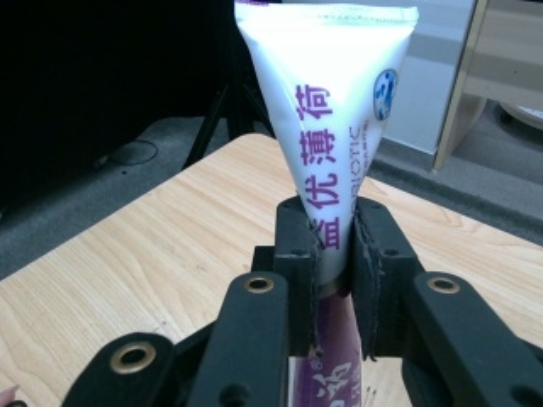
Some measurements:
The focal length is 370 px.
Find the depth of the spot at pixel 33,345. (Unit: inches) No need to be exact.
About 12 inches.
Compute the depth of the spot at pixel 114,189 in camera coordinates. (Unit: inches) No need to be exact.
About 58 inches.
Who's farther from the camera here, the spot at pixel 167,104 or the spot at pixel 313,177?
The spot at pixel 167,104.
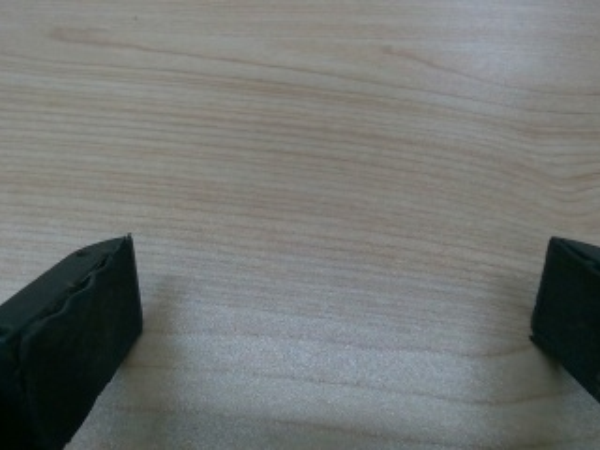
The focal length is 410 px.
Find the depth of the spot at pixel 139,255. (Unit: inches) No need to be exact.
About 4 inches.
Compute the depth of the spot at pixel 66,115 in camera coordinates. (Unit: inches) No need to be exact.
About 5 inches.
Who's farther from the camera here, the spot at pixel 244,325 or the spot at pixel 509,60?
The spot at pixel 509,60.
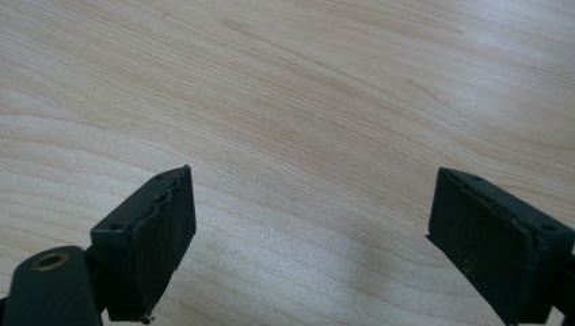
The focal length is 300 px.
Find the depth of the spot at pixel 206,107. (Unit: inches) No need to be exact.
About 6 inches.
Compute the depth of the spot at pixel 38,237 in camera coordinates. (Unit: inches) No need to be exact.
About 5 inches.
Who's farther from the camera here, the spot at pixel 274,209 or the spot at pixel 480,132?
The spot at pixel 480,132.
